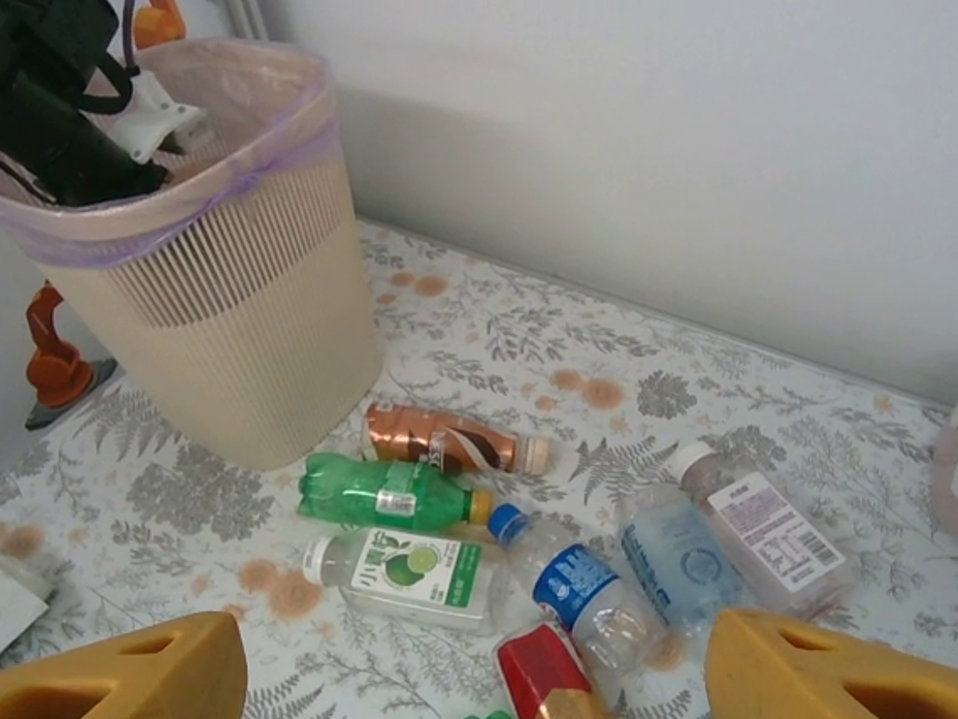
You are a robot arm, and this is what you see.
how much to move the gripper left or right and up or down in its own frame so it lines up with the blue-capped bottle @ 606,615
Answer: 4 inches to the right / 10 inches down
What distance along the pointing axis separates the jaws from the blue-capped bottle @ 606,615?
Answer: 11 inches
